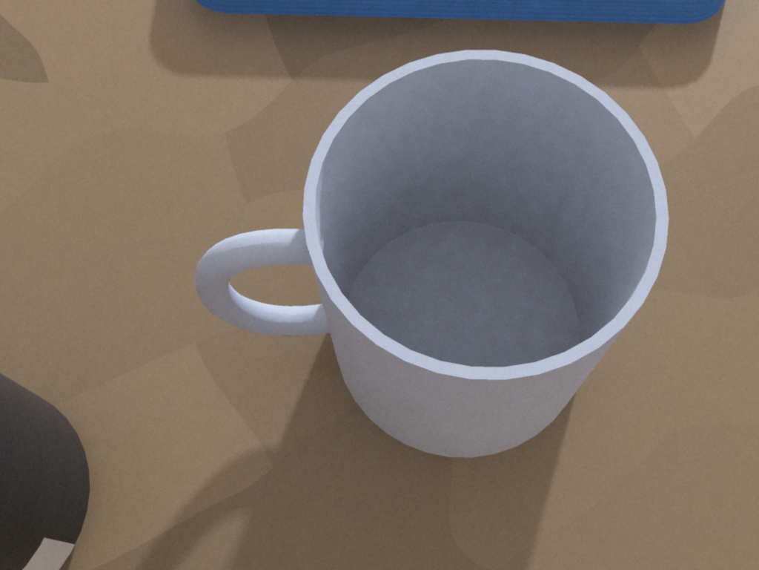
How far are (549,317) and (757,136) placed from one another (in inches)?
4.49

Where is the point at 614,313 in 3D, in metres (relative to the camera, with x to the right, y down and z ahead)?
(0.065, 0.008, 0.244)

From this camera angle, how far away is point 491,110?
25.6cm

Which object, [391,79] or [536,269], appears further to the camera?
[536,269]

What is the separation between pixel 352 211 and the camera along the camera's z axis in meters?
0.274

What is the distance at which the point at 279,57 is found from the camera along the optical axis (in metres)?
0.361

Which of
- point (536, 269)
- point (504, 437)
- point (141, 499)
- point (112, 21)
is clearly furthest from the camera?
point (112, 21)

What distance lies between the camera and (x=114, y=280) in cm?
32.8

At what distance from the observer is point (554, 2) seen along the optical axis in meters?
0.353

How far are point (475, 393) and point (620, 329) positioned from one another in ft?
0.125

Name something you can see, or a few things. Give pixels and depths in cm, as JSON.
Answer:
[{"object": "mug", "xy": [465, 246], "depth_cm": 32.5}]

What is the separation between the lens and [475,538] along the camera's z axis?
29.2 cm

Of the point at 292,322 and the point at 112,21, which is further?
the point at 112,21

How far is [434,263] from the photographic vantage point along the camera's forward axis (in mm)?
323

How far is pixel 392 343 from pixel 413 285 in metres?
0.115

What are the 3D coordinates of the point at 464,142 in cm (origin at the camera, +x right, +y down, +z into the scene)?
(2.6, -4.4, 27.4)

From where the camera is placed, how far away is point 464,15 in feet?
1.192

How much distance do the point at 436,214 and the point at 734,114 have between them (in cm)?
12.8
